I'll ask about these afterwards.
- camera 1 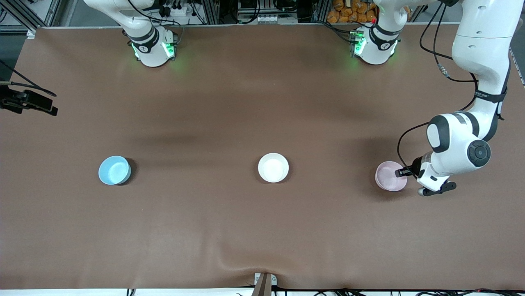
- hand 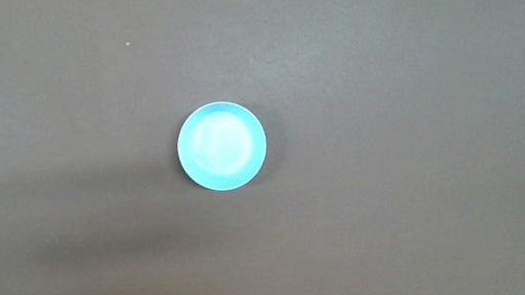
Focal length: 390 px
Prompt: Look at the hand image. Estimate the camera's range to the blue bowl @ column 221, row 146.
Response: roughly 562 mm

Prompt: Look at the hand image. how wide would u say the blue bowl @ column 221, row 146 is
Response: roughly 125 mm

